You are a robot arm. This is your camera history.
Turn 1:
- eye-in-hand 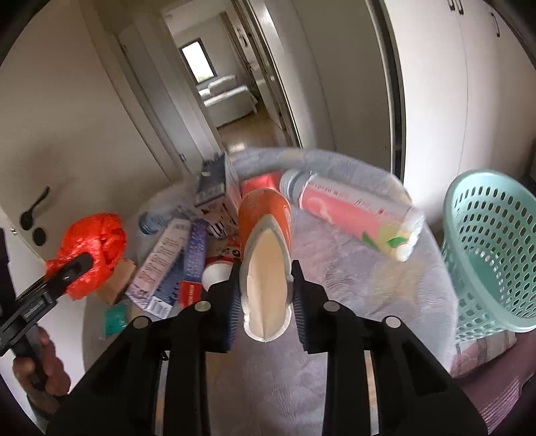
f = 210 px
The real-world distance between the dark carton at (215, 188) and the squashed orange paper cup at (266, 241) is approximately 12.4 cm.
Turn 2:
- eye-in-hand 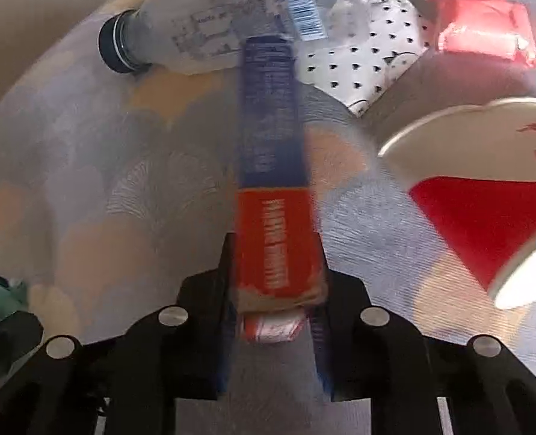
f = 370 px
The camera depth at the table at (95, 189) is 17.9 cm.
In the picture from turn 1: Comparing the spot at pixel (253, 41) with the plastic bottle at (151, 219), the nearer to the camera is the plastic bottle at (151, 219).
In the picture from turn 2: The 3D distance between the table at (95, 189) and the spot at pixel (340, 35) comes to 14.4 cm.
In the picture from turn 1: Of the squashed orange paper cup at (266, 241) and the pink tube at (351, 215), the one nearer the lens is the squashed orange paper cup.
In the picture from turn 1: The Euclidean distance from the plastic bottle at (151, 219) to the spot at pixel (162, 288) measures 14.5 cm.
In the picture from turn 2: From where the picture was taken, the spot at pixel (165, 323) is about 7.7 cm away.
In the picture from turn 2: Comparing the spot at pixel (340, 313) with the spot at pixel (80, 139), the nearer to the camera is the spot at pixel (340, 313).
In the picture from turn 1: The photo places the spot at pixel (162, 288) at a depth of 20.8 cm.
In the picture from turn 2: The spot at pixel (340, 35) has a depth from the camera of 15.3 cm.
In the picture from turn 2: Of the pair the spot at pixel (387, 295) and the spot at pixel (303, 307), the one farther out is the spot at pixel (387, 295).
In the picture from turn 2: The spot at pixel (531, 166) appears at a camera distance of 9.4 cm.
